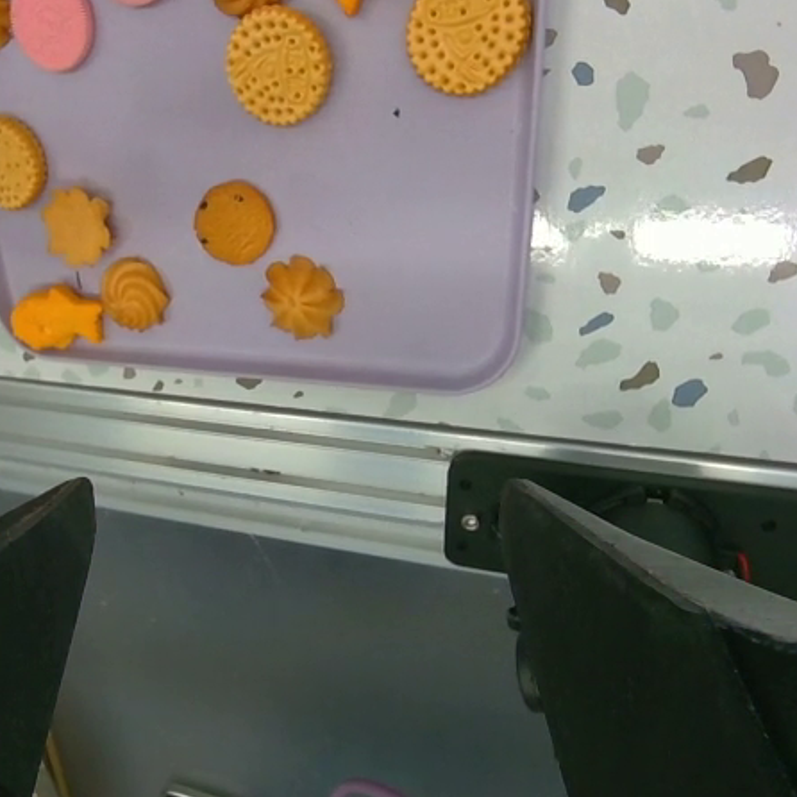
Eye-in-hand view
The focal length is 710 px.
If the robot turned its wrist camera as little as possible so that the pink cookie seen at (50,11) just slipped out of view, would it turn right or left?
Right.
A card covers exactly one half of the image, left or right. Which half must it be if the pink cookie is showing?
Right.
